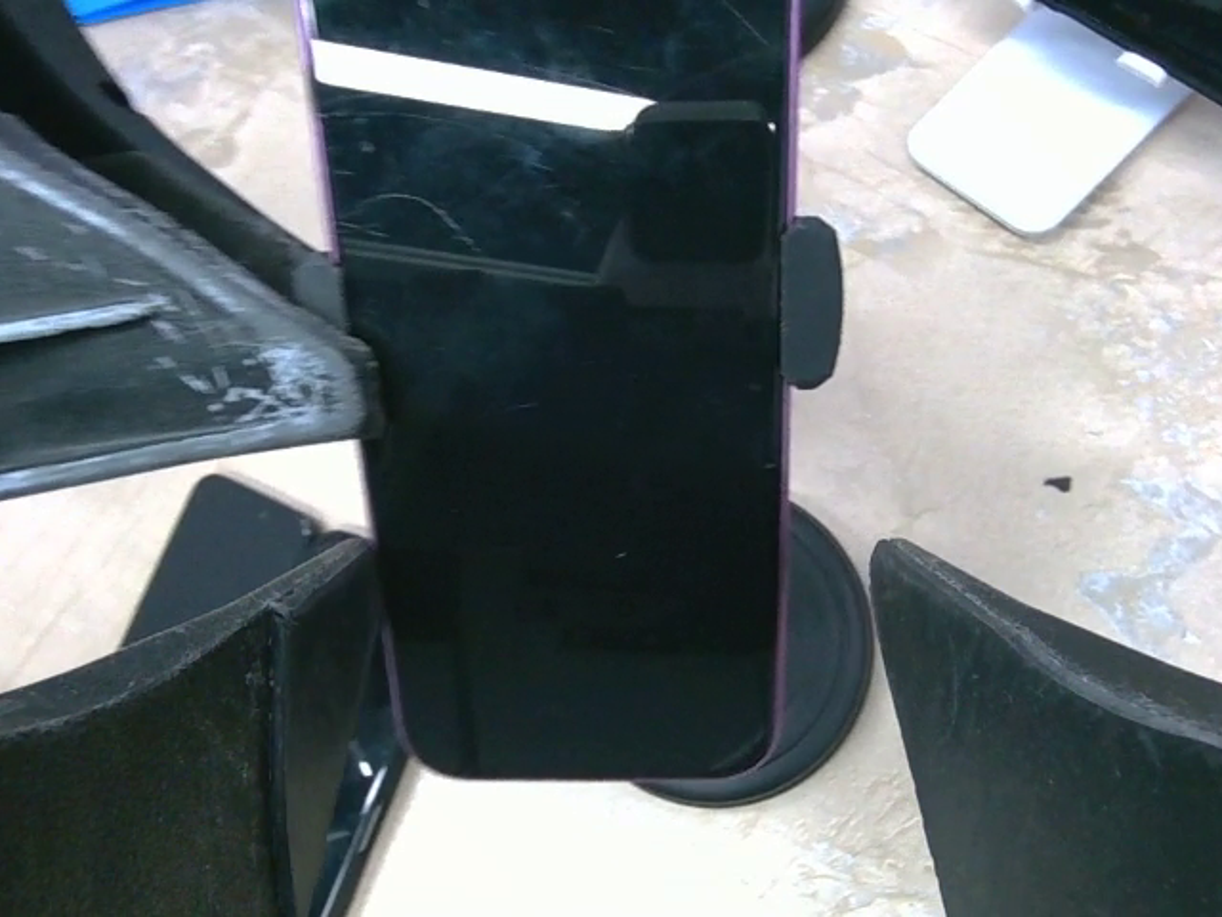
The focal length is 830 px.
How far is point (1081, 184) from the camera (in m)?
0.296
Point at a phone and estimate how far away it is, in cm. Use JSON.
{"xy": [560, 132], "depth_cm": 12.0}
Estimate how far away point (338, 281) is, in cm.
12.7
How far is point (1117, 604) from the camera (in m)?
0.268
